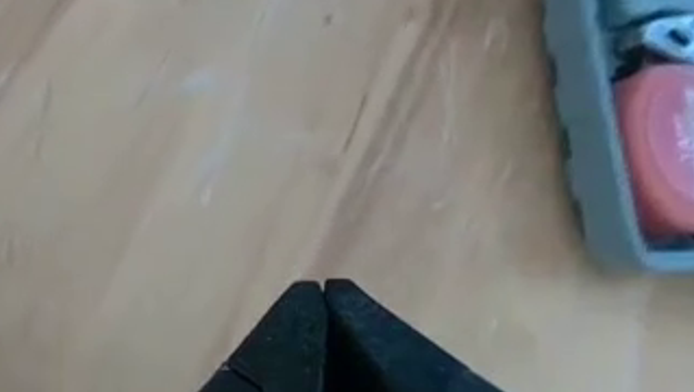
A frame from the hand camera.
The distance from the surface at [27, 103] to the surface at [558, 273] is 18.0 cm.
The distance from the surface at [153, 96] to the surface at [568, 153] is 15.5 cm.
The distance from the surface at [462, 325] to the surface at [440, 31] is 9.9 cm.
